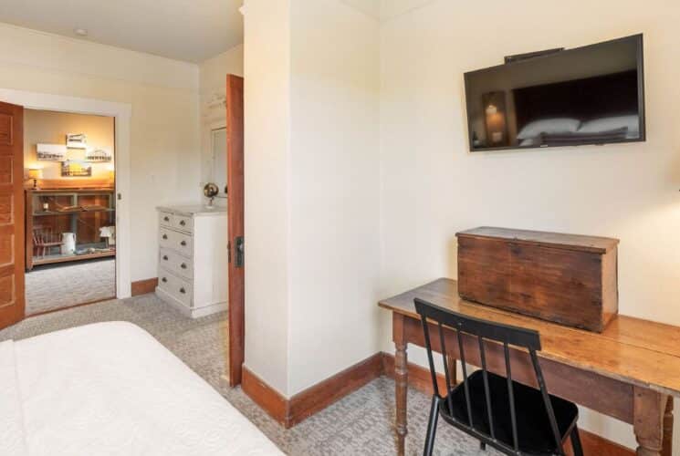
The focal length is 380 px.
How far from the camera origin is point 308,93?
6.49 ft

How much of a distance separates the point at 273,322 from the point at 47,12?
10.5 feet

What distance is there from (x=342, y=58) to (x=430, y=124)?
63 centimetres

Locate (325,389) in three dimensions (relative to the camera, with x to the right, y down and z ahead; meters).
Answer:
(-0.08, 0.93, 2.15)

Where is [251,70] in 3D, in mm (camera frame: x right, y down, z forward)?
(-501, -891, 2129)

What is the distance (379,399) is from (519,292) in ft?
3.76

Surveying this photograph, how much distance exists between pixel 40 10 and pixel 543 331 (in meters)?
4.17

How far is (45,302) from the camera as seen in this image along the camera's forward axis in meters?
4.07

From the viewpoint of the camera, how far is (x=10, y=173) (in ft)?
10.9

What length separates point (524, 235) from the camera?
64.4 inches

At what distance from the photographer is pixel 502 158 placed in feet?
6.30

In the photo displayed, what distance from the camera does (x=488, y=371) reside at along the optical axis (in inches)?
57.2

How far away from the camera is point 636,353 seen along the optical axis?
3.95ft

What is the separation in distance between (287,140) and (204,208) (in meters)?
2.43

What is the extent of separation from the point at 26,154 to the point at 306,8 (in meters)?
6.33

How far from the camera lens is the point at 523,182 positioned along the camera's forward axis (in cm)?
185

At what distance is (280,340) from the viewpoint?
2.02 meters

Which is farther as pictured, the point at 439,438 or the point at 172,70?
the point at 172,70

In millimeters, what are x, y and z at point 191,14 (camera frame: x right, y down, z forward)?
(-1215, -1748, 3074)

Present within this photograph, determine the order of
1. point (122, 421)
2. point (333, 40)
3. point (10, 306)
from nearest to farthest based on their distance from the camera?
point (122, 421) < point (333, 40) < point (10, 306)

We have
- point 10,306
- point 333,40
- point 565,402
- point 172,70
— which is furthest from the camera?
point 172,70

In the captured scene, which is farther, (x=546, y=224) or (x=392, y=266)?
(x=392, y=266)
